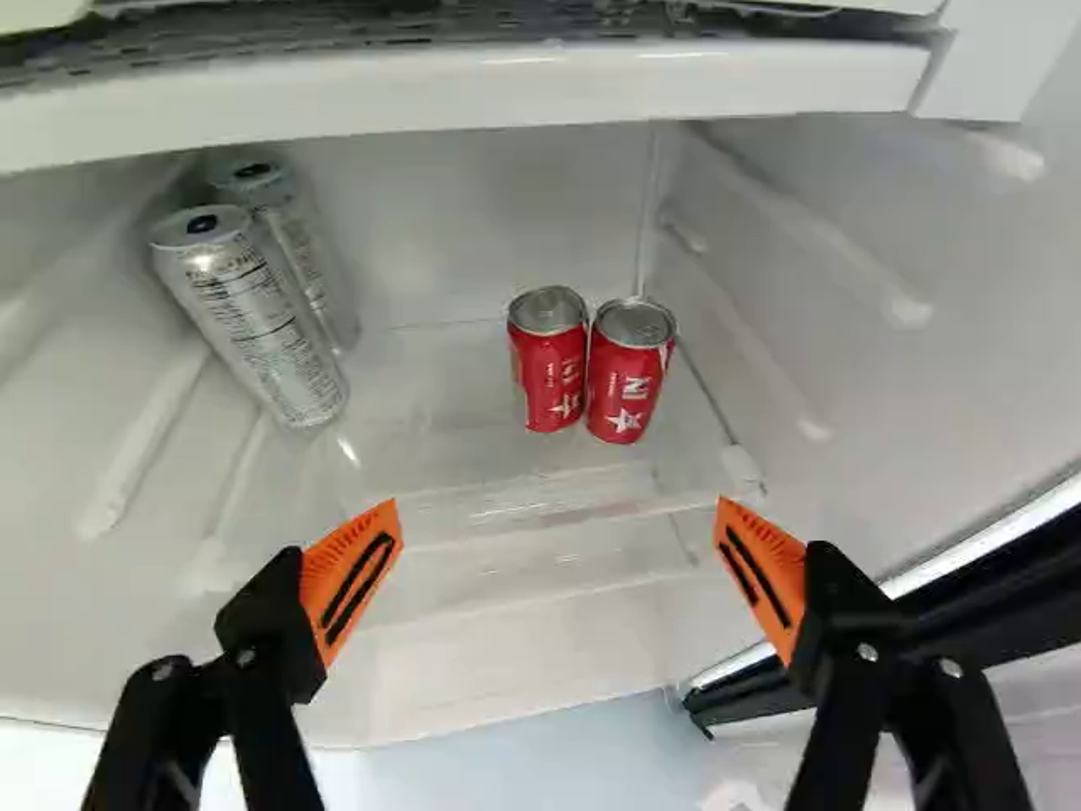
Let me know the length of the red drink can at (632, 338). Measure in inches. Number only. 4.3
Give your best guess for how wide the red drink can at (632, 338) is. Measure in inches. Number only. 2.0
